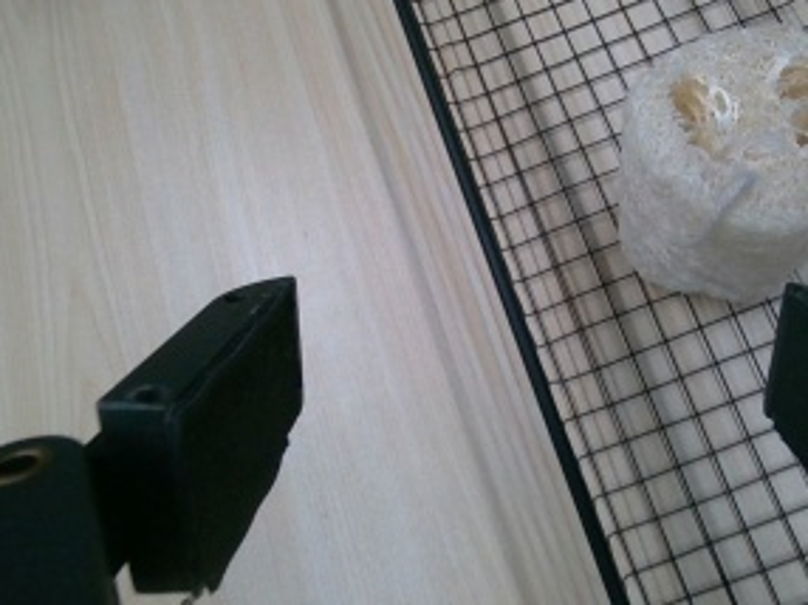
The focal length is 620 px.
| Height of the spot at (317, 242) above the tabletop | 0 cm |
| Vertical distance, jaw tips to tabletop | 11 cm |
